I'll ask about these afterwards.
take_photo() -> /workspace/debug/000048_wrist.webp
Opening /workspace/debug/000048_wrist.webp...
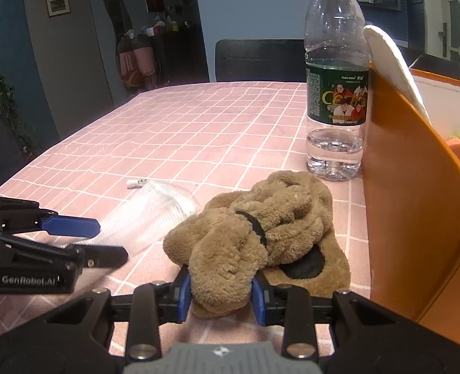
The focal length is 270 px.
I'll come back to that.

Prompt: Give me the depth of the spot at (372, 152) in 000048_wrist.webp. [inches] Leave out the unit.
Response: 8.3

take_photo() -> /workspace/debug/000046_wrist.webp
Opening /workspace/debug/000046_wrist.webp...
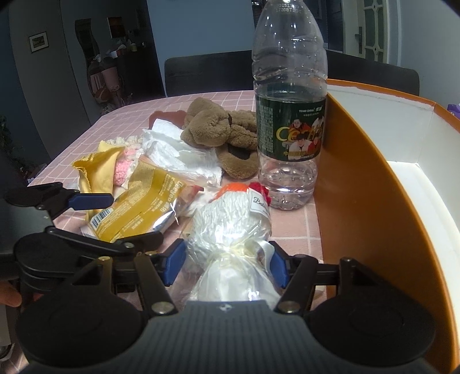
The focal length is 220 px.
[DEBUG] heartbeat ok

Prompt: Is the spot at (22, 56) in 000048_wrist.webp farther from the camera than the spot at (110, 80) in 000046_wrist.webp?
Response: No

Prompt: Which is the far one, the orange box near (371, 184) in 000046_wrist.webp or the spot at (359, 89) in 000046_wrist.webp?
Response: spot at (359, 89) in 000046_wrist.webp

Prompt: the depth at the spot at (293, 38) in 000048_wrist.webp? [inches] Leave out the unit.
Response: 65.0

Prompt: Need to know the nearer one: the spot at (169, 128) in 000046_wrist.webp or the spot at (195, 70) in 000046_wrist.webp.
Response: spot at (169, 128) in 000046_wrist.webp

